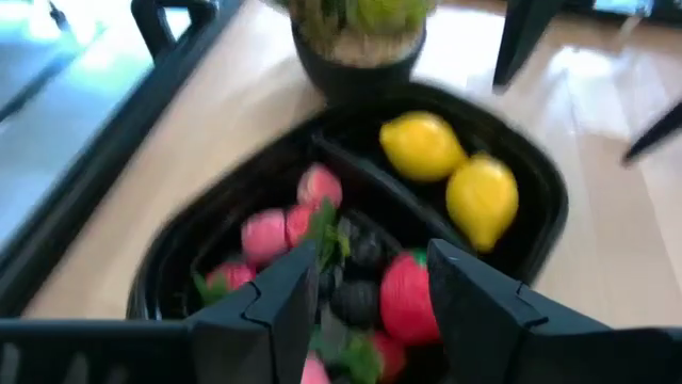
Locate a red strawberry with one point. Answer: (407, 301)
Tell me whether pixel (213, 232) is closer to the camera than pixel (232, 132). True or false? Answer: true
